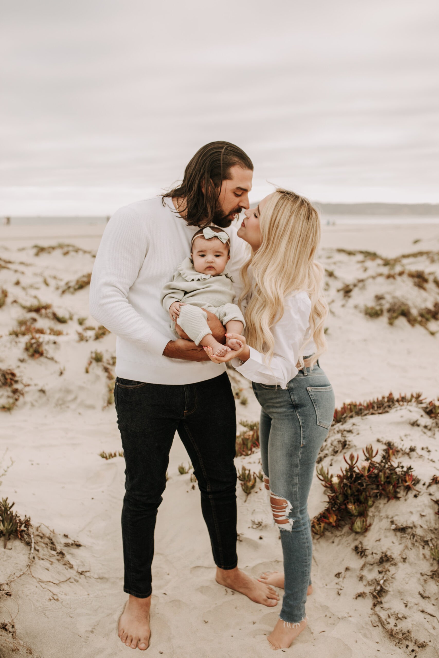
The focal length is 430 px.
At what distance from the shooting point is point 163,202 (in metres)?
2.79

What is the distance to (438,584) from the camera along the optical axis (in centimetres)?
314

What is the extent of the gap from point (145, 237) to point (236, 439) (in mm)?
3761

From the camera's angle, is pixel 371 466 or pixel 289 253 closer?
pixel 289 253

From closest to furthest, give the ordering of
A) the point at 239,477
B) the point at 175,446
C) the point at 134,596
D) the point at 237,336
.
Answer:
the point at 237,336
the point at 134,596
the point at 239,477
the point at 175,446

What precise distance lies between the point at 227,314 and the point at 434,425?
324cm

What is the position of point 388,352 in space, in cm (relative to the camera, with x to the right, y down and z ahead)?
(380, 52, 975)

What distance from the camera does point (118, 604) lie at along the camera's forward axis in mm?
3291

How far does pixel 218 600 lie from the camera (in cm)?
335

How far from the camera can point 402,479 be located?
12.4 ft

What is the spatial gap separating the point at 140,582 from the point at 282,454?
1389 mm

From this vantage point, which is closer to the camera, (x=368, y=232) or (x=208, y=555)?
(x=208, y=555)

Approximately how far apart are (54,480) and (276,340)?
3.40 m

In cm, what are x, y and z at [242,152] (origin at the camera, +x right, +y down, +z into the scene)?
(15, -114, 280)

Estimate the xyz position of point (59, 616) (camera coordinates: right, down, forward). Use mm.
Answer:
(-1122, 2017, 3029)

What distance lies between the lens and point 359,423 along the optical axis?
4.99m

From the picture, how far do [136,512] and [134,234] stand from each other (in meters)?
1.82

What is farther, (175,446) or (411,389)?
(411,389)

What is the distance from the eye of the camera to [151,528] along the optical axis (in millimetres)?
2959

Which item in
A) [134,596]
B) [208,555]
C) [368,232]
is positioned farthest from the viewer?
[368,232]

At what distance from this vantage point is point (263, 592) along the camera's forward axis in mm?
3381

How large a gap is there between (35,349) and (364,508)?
5852 millimetres

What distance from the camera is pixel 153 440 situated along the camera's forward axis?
277cm
